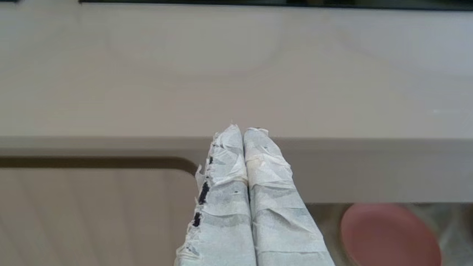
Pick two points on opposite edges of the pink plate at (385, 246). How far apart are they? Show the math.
True size ≈ 19.3 cm
Opposite edges: (343, 246), (438, 246)
Apparent size = 438 − 343 = 95 px
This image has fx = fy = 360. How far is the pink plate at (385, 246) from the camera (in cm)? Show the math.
Distance from the camera = focal length × true size / apparent size = 360 × 19.3 / 95 = 73.1 cm
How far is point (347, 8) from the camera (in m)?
0.51
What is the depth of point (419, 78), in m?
0.38
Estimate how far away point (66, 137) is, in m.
0.30
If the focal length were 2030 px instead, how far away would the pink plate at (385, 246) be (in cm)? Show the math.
Distance from the camera = focal length × true size / apparent size = 2030 × 19.3 / 95 = 412.4 cm
